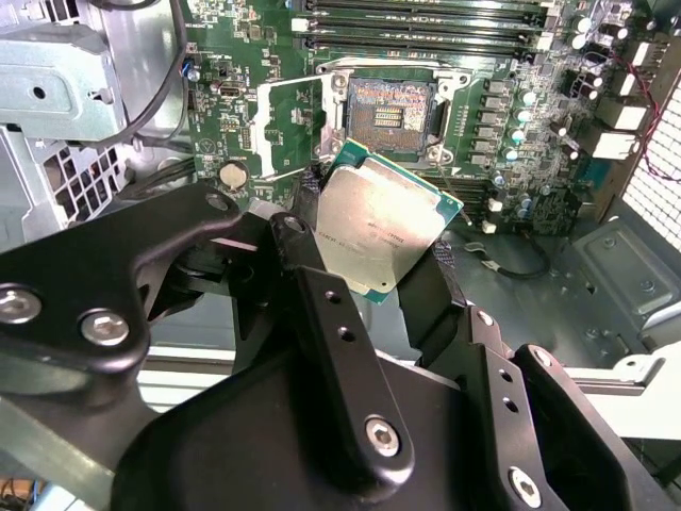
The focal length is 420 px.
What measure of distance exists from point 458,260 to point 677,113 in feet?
0.528

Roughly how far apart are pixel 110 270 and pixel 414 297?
9.8 cm

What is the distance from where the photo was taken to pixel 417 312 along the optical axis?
5.53 inches

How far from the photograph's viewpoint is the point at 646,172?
0.873 ft

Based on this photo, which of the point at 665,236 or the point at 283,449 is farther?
the point at 665,236

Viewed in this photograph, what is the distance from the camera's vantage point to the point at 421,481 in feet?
0.223

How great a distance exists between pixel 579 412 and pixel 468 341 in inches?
1.12

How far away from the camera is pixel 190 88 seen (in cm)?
29.0

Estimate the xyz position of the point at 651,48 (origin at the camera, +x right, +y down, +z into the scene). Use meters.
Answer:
(0.190, -0.124, 0.253)

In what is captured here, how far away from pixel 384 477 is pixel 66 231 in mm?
70

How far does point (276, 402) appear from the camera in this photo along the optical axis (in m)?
0.070

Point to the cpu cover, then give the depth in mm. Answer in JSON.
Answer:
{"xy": [287, 121], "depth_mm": 302}

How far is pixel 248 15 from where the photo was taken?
263 mm

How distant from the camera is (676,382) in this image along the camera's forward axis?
0.748 ft

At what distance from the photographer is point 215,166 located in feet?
1.063

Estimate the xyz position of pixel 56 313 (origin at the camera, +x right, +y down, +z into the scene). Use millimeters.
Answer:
(-42, 9, 63)

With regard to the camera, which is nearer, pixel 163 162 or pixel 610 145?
pixel 610 145

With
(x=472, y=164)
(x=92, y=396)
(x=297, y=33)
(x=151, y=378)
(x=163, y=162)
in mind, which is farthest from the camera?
(x=163, y=162)
